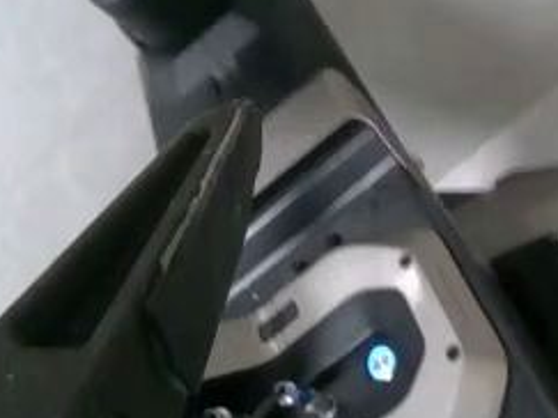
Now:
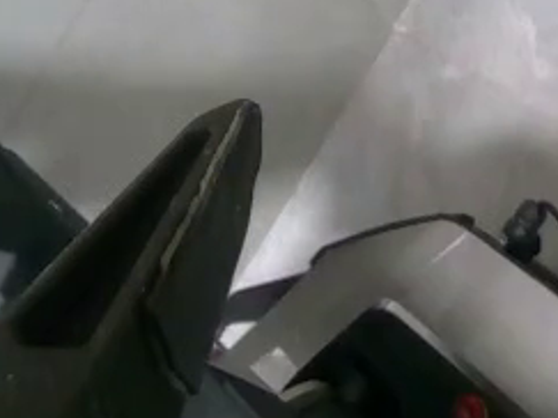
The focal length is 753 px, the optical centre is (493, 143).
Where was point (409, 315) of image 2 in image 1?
out of view
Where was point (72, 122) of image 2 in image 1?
out of view
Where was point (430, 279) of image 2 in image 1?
out of view
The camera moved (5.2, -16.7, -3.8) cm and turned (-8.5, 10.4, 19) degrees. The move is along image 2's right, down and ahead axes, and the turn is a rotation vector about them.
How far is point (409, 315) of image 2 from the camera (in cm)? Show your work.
Same point in image 1: out of view, so can't triangulate
Depth ≈ 69.5 cm
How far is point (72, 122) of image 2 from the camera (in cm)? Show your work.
Same point in image 1: out of view, so can't triangulate
Depth ≈ 80.1 cm
